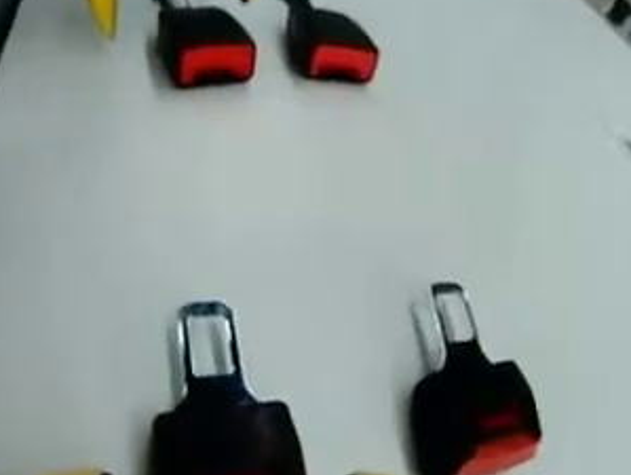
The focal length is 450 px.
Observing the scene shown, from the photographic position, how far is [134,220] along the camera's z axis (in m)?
0.190

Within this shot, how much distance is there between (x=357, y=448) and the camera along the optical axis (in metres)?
0.162

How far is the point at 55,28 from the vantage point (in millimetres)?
263

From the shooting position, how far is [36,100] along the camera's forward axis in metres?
0.217

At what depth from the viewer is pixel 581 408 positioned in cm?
20.7

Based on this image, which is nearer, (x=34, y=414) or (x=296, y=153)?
(x=34, y=414)

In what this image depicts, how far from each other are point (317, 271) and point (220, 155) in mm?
80

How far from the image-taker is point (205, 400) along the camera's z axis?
137mm

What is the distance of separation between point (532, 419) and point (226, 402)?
12.0cm

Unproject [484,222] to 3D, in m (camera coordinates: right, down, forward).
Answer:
(0.103, -0.010, 0.256)

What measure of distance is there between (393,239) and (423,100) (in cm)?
13.9

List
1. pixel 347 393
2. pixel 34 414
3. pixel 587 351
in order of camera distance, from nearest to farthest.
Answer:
pixel 34 414 → pixel 347 393 → pixel 587 351

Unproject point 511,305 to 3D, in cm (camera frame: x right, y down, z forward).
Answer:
(11.0, 3.3, 22.8)

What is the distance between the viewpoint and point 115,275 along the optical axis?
0.564ft

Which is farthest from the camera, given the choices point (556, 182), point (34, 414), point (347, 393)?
point (556, 182)

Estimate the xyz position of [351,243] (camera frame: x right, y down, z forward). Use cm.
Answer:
(1.8, 0.3, 21.7)

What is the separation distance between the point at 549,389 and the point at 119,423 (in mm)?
210

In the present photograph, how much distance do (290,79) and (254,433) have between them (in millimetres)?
224

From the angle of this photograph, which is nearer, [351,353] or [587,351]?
[351,353]

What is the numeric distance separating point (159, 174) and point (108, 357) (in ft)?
0.315

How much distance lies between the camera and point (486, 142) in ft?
1.010

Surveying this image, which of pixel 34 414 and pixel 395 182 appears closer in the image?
pixel 34 414

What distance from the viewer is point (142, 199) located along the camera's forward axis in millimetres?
197
